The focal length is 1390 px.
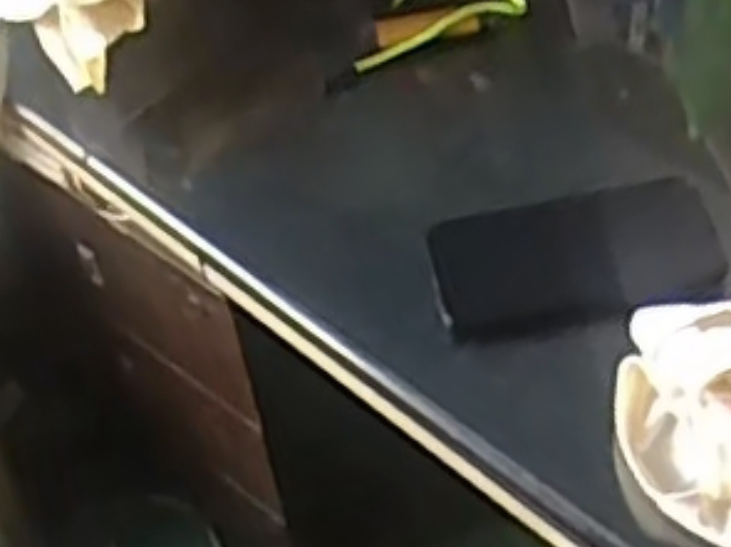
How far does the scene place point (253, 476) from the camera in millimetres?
1324

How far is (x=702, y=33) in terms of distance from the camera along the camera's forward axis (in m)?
1.09

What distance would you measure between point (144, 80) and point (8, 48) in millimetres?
90

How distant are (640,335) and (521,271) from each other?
0.286 ft

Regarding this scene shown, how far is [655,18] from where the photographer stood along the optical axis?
1132 millimetres

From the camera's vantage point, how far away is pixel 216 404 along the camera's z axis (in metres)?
1.31

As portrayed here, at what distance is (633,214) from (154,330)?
623 millimetres

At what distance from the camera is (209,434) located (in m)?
1.36

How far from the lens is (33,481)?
1684 millimetres

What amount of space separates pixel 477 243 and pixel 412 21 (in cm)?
22.5

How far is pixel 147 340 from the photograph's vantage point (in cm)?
132.4

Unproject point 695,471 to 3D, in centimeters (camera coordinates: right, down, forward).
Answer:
(16.5, 9.9, 69.5)

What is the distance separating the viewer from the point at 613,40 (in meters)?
1.16

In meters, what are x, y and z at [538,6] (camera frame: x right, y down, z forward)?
(0.147, -0.227, 1.171)

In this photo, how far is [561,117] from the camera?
1202mm

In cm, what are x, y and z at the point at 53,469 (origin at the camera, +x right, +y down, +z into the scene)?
(-37.4, 23.5, 168.0)

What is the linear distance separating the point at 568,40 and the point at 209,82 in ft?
1.18
